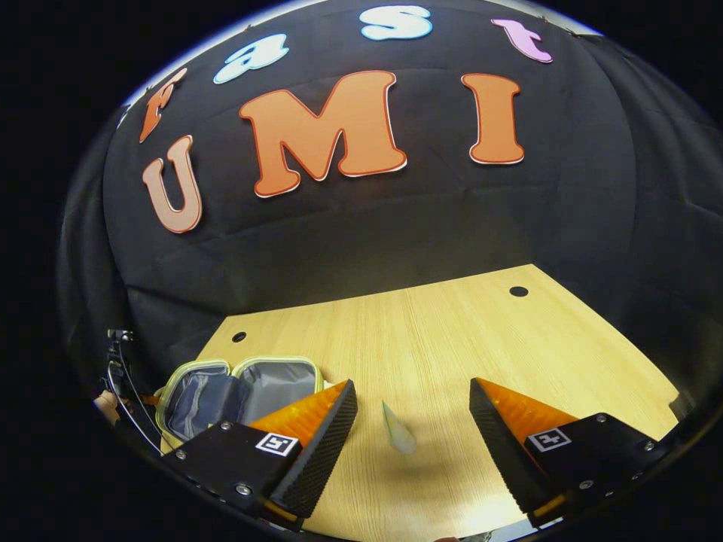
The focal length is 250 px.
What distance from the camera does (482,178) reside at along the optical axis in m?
0.499

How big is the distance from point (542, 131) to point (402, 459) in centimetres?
85.3

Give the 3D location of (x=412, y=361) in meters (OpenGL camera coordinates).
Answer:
(0.095, -0.203, -0.440)

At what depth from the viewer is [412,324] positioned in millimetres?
549

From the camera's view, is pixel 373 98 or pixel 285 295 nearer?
pixel 373 98

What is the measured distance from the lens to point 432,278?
2.227ft

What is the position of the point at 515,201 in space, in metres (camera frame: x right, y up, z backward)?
(0.398, 0.217, -0.525)

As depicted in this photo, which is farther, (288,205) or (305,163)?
(288,205)

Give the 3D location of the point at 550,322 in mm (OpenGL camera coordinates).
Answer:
(418, -133, -413)

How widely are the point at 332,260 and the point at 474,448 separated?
0.573 m

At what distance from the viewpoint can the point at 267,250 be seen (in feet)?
2.056

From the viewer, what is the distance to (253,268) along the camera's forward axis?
0.662 m

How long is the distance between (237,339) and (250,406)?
0.301 meters

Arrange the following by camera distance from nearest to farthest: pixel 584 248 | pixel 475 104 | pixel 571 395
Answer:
1. pixel 571 395
2. pixel 475 104
3. pixel 584 248

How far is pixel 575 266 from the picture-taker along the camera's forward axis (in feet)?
1.880

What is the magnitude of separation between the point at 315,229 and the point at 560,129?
2.428 feet

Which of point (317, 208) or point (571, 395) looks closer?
point (571, 395)

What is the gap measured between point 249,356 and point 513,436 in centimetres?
64.0

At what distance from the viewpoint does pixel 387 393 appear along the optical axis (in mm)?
382

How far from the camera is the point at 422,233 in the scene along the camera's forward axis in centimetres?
59.6

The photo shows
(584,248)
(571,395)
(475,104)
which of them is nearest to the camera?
(571,395)

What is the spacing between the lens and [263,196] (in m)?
0.531

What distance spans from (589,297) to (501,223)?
1.679 ft
